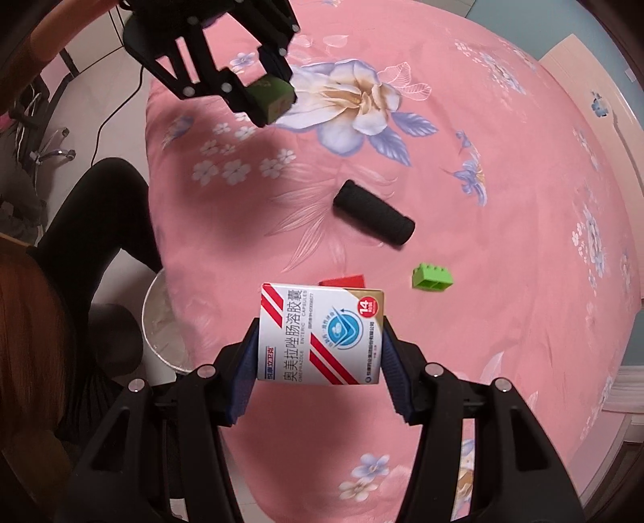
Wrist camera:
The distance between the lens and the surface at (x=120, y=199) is 33.8 centimetres.
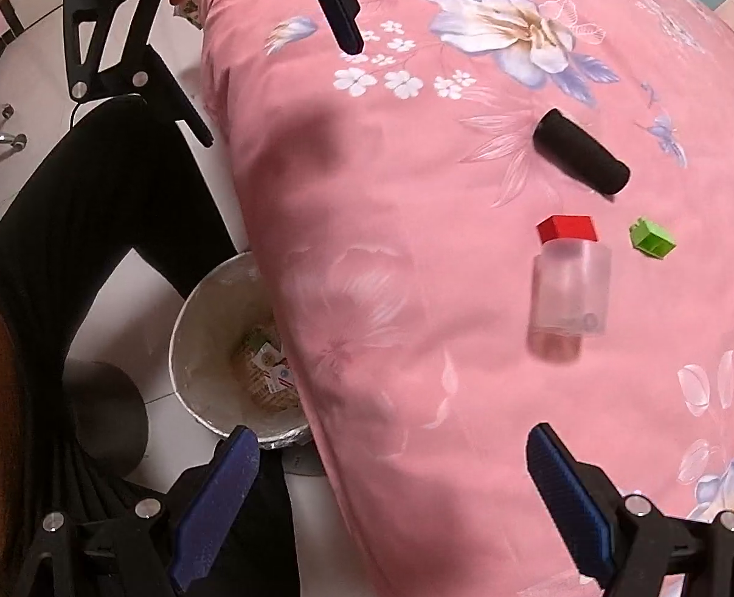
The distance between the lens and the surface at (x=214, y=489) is 8.0 centimetres.
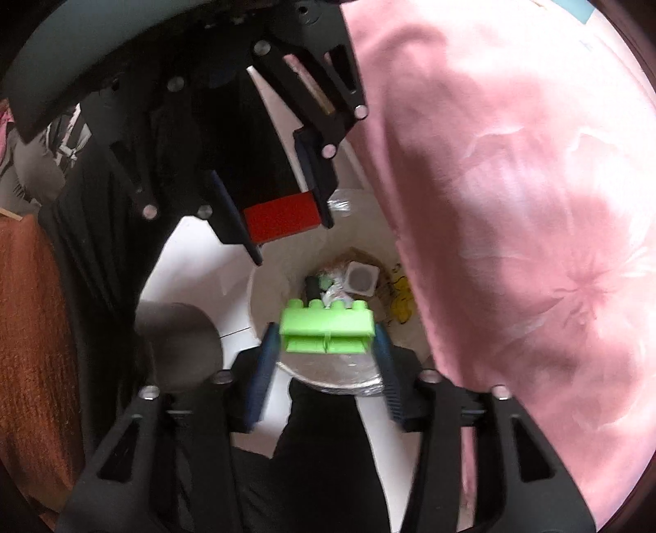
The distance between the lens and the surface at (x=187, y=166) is 9.1 centimetres.
